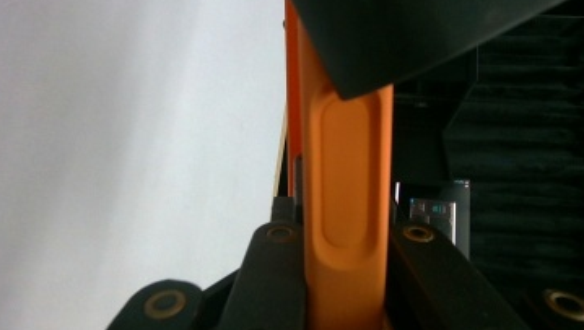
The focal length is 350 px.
depth of the spot at (509, 119)
Use millimetres. A rough figure will do.
about 2048 mm
The spot at (358, 215) closer than the spot at (521, 269)?
yes
Is the spot at (516, 243) nearer to the point the photo was taken from than the spot at (230, 150)?
no
How far into the scene is the spot at (272, 254), counting from the camera (millimetres)? A rough figure will do.
about 73 mm
Find the distance between the spot at (516, 243) and the spot at (521, 269). Use millimetres. A rough figure will do.
about 141 mm
